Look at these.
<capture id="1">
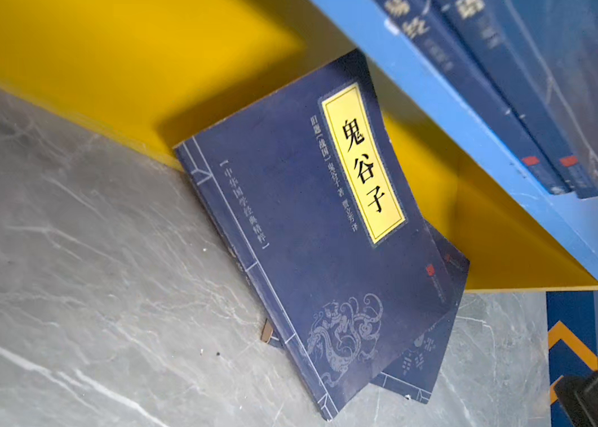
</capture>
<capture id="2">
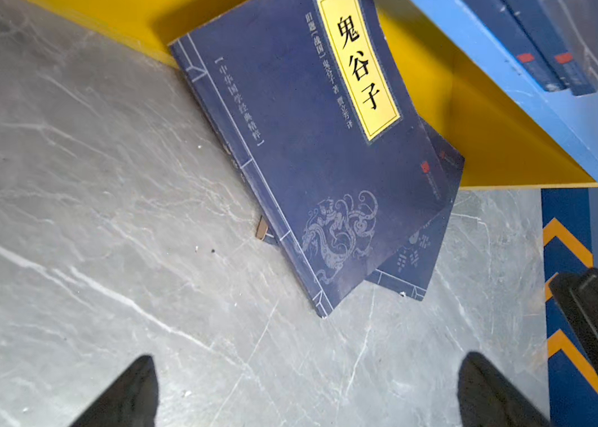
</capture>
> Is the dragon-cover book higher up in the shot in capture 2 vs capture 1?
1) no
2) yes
2
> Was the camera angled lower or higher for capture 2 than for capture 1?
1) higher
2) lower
2
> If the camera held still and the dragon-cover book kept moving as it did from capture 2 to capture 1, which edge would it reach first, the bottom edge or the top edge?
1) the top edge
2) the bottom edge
2
